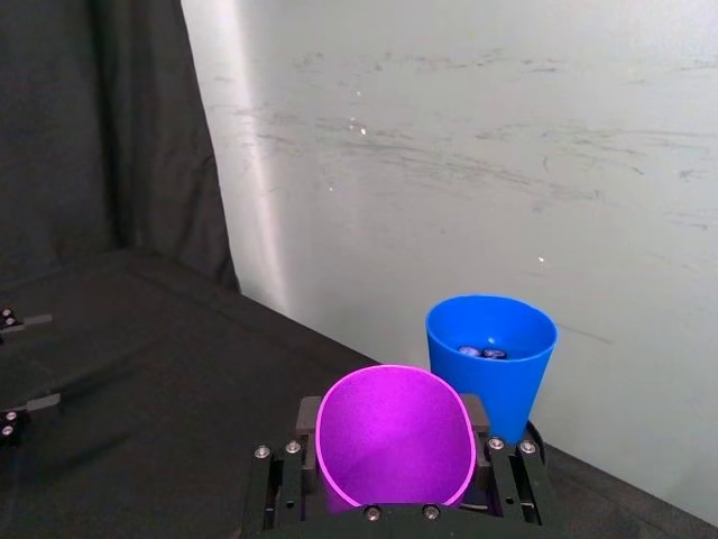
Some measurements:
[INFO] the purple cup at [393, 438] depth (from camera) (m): 0.17
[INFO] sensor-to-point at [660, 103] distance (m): 0.45
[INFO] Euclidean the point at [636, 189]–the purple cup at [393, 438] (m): 0.47
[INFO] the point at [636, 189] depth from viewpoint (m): 0.49
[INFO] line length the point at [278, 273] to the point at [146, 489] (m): 0.75
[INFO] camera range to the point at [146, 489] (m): 0.34
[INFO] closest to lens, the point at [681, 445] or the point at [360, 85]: point at [681, 445]
